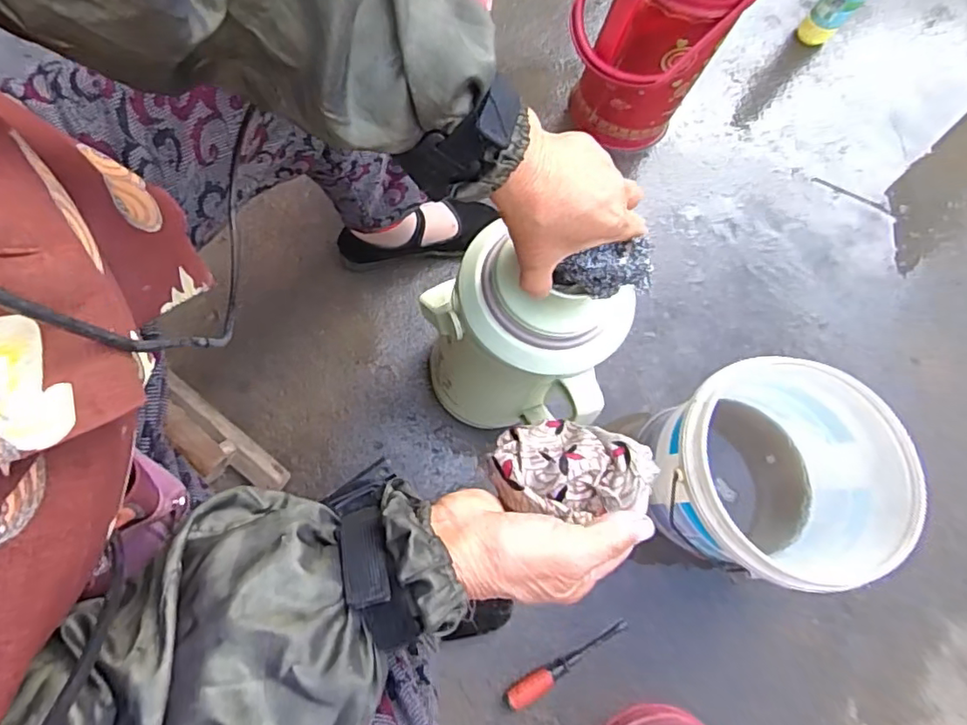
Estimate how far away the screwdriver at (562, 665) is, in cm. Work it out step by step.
Edge pixels: (505, 706), (625, 622)
True span across the view ~ 16.5 cm
Span in the image = sqrt((625 - 505)**2 + (706 - 622)**2) = 146 px
Focal length ~ 580 px
Depth = focal length * true span / span in the image = 580 * 16.5 / 146 = 65.5 cm
